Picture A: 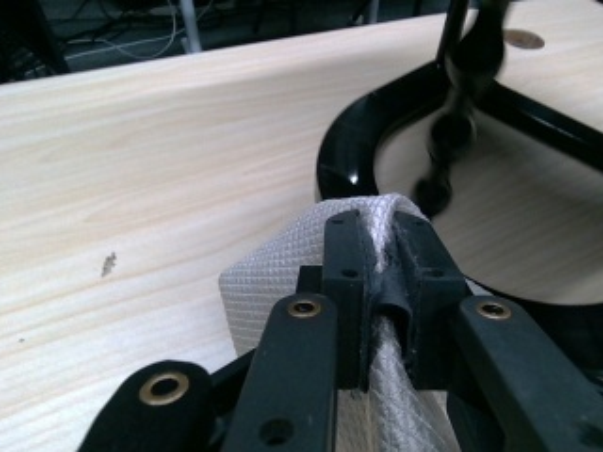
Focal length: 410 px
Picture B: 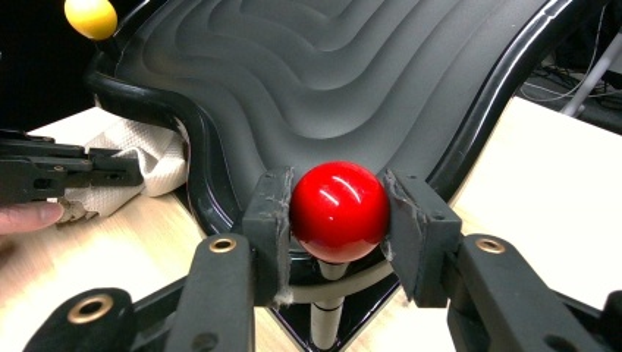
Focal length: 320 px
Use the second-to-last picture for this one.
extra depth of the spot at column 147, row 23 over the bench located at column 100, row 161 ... 150 cm
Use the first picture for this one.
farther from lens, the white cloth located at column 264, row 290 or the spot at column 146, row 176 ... The spot at column 146, row 176
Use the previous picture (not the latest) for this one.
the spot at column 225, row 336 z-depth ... 21 cm
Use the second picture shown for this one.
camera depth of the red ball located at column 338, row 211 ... 9 cm
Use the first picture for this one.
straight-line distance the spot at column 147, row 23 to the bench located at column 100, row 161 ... 178 cm
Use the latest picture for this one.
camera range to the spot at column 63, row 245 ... 25 cm
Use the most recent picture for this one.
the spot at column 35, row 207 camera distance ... 21 cm
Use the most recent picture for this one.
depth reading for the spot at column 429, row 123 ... 14 cm
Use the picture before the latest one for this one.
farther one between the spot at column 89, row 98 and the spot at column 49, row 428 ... The spot at column 89, row 98
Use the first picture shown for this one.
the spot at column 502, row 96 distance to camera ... 33 cm
